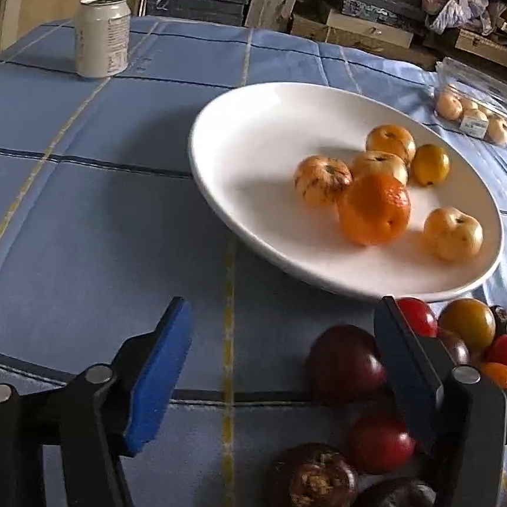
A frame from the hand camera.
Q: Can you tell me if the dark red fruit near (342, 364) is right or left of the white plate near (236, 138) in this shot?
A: right
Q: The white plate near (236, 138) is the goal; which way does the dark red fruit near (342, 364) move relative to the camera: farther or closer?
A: farther
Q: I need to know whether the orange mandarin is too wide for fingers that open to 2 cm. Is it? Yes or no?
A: yes
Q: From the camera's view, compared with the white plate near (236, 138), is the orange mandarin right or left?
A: right
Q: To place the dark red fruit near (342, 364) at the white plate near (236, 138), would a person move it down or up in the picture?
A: up
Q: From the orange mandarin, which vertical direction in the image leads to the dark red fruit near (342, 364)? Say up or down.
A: down
